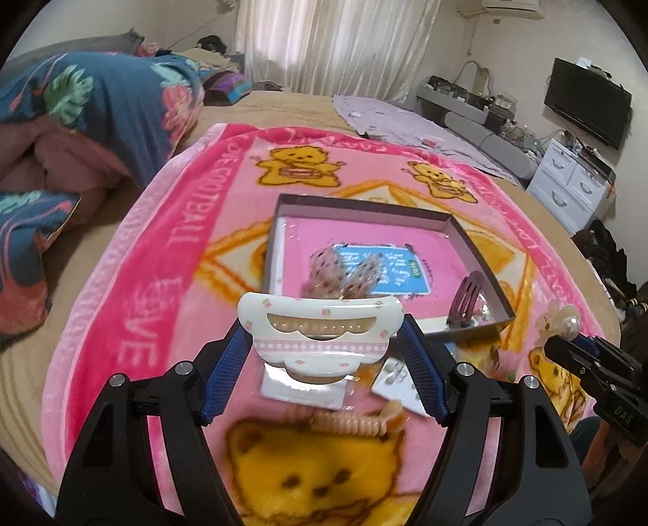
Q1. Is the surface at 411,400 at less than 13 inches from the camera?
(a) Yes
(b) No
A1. a

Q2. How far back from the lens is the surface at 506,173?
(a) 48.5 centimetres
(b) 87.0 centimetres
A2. b

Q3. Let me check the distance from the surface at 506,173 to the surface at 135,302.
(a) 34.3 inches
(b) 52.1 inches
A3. b

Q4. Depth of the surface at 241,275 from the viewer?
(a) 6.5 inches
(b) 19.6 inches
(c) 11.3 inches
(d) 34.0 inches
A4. c

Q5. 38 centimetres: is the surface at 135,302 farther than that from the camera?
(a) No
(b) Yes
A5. a

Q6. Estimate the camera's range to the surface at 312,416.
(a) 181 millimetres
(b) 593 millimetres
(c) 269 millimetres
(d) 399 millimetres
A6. a

